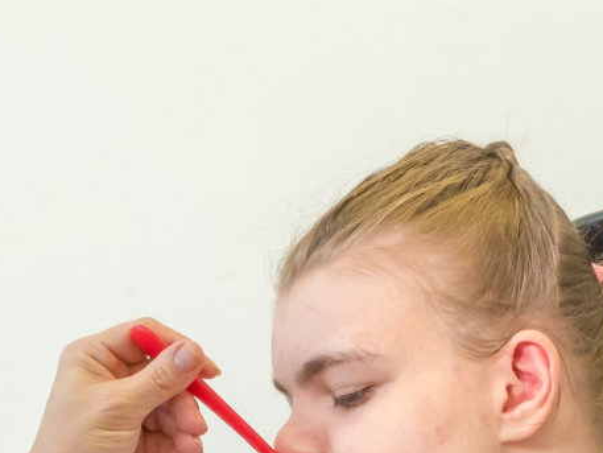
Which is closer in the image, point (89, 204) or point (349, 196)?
point (349, 196)

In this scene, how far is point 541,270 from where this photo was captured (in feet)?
3.91

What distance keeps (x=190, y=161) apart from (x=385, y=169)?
463mm

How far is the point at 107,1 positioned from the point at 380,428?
0.71m

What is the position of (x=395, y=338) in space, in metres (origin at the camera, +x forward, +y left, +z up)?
(1.15, -0.06, -0.07)

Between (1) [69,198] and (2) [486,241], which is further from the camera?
(1) [69,198]

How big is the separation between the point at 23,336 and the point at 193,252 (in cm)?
20

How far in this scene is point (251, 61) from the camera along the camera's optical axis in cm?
166

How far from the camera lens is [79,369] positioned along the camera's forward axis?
1258 millimetres

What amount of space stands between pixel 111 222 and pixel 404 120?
31 centimetres

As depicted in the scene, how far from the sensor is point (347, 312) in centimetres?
117

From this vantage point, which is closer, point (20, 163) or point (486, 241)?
point (486, 241)

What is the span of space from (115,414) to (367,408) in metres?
0.19

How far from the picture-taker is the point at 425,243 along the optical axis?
3.89 feet

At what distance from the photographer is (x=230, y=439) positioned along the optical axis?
66.7 inches

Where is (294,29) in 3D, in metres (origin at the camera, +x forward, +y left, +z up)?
(1.64, 0.01, 0.18)

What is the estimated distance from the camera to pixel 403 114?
1.62m

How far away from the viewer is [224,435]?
169cm

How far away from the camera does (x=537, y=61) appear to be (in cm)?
158

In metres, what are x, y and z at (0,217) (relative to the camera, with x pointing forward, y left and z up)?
(1.75, 0.30, 0.01)

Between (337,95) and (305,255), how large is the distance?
419 mm
